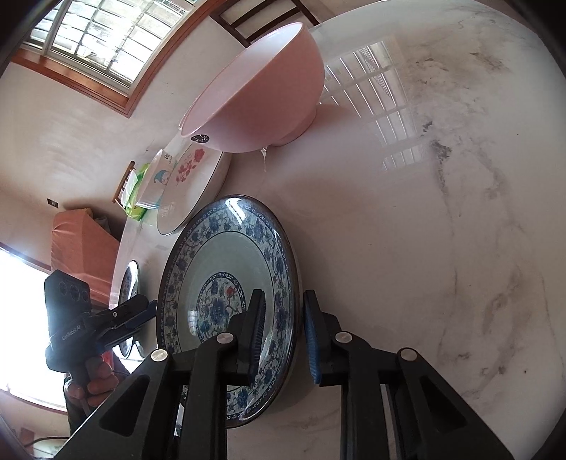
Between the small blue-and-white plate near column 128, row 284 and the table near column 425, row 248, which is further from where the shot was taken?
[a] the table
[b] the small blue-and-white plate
b
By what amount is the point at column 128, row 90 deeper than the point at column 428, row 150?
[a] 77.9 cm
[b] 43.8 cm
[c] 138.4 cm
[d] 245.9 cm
a
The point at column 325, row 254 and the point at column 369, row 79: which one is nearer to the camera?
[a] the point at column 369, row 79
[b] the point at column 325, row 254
b
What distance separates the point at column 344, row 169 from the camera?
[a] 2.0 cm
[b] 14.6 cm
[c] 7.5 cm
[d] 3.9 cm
b
